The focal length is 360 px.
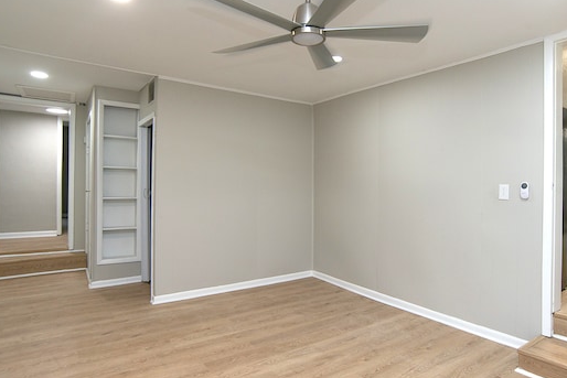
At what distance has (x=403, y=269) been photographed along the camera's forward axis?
393 centimetres

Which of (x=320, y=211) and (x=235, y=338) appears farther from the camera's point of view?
(x=320, y=211)

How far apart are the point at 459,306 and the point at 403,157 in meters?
1.59

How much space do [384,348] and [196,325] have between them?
173 cm

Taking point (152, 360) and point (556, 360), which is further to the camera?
point (152, 360)

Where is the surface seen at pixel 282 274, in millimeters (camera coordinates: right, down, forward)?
(2, 1177, 5063)

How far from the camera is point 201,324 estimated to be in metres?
3.58

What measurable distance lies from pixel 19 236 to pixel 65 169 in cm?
304

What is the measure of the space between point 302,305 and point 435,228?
1.66 metres

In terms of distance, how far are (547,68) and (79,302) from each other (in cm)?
507

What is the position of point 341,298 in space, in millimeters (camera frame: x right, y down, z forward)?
(695, 1293, 4345)

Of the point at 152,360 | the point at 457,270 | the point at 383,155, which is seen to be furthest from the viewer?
the point at 383,155

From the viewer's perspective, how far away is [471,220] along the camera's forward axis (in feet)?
10.7

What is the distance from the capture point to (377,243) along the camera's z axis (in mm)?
4263

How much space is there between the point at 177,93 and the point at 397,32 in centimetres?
299

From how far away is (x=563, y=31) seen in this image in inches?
101

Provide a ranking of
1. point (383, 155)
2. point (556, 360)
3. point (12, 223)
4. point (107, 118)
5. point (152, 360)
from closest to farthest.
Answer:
point (556, 360) < point (152, 360) < point (383, 155) < point (107, 118) < point (12, 223)

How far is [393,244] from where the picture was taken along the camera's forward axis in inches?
160

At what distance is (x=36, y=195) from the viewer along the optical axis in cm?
732

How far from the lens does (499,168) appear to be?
120 inches

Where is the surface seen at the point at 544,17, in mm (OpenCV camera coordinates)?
(1794, -1183, 2369)

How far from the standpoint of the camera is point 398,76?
12.6ft
